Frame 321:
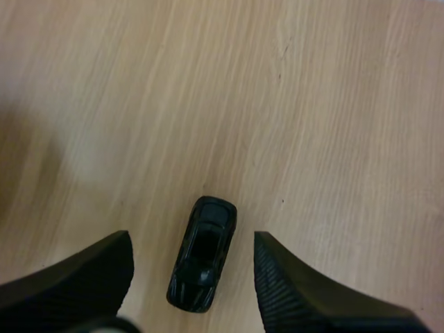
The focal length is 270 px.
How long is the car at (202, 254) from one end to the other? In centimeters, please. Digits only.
6.7

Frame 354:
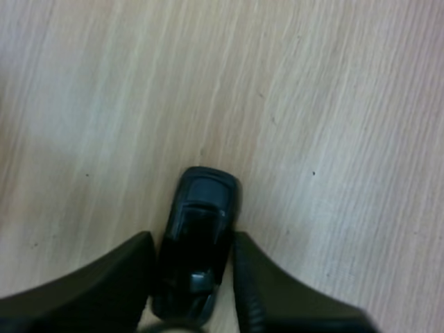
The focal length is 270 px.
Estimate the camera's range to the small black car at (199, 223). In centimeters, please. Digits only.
10.8

